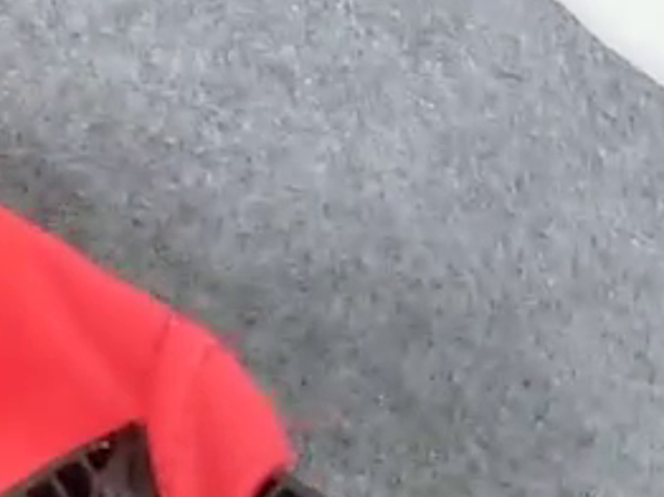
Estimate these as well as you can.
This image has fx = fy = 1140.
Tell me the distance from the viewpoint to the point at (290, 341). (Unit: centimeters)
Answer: 37.4 centimeters.
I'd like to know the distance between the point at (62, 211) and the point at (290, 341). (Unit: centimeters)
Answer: 8.5 centimeters.
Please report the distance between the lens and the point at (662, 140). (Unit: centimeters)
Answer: 46.4 centimeters.
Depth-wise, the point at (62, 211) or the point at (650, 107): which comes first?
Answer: The point at (62, 211).
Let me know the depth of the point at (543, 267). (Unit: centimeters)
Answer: 42.5 centimeters.
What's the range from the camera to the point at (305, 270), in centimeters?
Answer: 38.3 centimeters.
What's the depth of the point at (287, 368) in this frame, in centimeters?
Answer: 37.1 centimeters.
